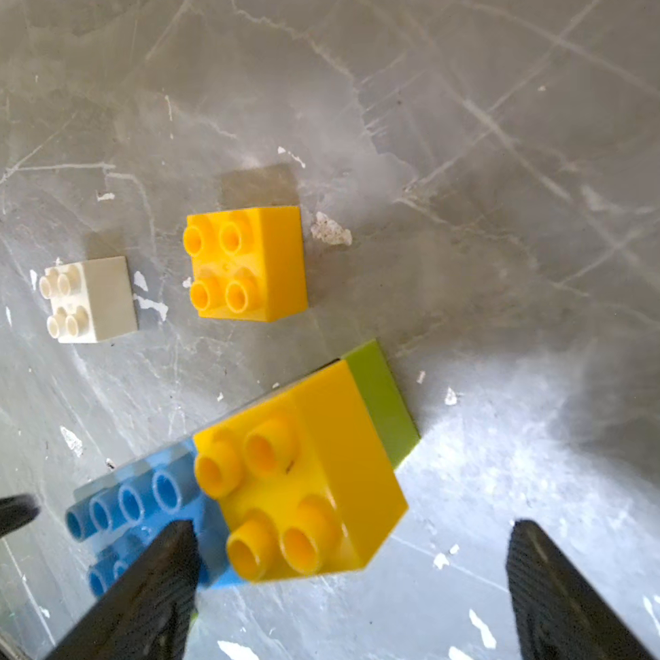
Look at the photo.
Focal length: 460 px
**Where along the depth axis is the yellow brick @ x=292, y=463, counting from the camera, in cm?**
9.2 cm

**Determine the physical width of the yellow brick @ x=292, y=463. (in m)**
0.038 m

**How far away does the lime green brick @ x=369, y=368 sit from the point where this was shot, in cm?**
12.7 cm

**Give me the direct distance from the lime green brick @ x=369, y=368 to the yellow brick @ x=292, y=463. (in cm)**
4.1 cm

